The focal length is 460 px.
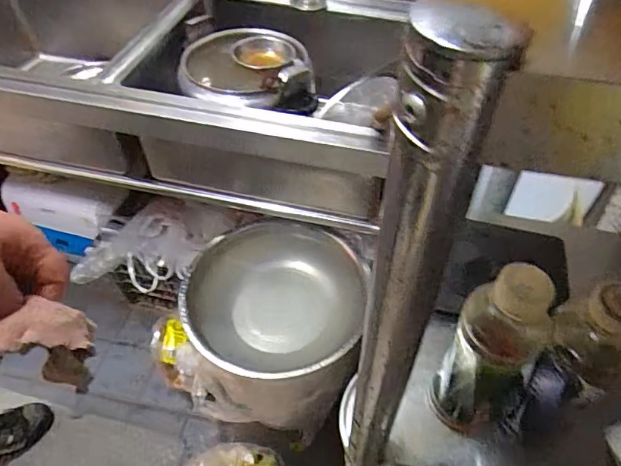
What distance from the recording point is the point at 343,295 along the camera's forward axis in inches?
40.47

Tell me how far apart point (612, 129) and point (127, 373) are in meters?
1.448

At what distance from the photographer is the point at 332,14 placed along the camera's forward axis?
1110mm

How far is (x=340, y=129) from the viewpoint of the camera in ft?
2.612

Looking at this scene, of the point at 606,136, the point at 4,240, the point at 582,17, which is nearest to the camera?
the point at 606,136

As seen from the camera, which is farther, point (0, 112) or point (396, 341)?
point (0, 112)

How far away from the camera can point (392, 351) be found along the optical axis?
270mm

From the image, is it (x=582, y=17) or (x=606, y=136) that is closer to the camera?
(x=606, y=136)

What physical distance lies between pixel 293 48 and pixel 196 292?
1.900 feet

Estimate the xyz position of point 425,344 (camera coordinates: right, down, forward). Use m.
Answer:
(0.136, 0.132, 0.538)

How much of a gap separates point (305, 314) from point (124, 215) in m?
0.676

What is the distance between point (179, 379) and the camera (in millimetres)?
1290

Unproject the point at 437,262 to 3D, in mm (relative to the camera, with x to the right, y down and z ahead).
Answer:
(60, 14, 216)

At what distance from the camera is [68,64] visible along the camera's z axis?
140.9 cm

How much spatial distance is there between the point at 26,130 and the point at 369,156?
82.7cm

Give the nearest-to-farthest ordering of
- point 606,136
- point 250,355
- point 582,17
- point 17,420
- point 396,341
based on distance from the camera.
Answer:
point 606,136, point 582,17, point 396,341, point 250,355, point 17,420

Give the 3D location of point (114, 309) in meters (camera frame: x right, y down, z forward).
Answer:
(-0.623, 0.244, 1.533)

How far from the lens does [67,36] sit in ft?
4.702

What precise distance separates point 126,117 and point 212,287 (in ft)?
1.257

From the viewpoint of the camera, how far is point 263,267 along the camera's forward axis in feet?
3.499

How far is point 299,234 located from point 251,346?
0.279 meters

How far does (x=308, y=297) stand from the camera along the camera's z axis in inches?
40.66
